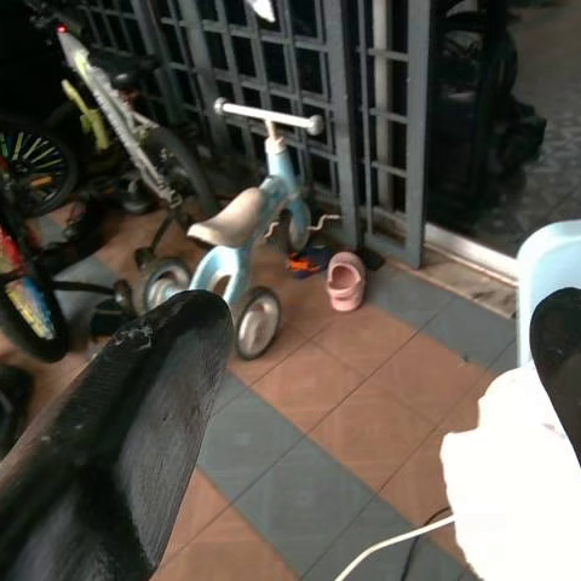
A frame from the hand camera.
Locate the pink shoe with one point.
(345, 281)
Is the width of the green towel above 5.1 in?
I can't find the green towel in this picture.
